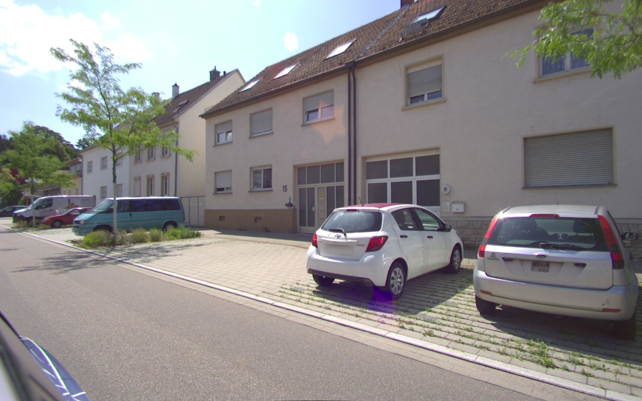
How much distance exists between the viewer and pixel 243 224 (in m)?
18.3

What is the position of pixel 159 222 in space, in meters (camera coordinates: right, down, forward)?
(-7.54, 1.06, 16.09)

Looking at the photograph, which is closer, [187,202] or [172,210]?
[172,210]

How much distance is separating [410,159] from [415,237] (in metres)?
7.29

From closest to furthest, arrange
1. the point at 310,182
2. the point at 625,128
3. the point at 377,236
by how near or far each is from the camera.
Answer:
1. the point at 377,236
2. the point at 625,128
3. the point at 310,182

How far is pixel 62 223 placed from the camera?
77.6 feet

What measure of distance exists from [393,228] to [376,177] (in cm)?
819

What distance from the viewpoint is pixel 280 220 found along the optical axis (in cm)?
1632

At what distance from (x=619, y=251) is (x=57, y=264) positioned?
1153 centimetres

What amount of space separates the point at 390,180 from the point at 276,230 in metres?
6.32

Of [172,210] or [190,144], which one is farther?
[190,144]

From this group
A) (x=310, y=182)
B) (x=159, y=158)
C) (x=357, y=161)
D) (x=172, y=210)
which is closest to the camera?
(x=357, y=161)

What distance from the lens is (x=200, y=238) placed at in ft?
51.1

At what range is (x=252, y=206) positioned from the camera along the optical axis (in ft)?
58.5

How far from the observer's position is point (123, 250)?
11718 millimetres

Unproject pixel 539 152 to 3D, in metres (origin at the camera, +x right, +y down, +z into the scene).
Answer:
(6.49, -1.32, 9.67)

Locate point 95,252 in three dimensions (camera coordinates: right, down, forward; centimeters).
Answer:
(-762, 179, 1150)

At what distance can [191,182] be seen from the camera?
24.0m

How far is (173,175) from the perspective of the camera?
23740mm

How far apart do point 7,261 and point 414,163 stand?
1310 centimetres

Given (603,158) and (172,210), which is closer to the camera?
(603,158)

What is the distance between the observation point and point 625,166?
8367mm

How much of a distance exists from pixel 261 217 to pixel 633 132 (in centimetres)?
1416
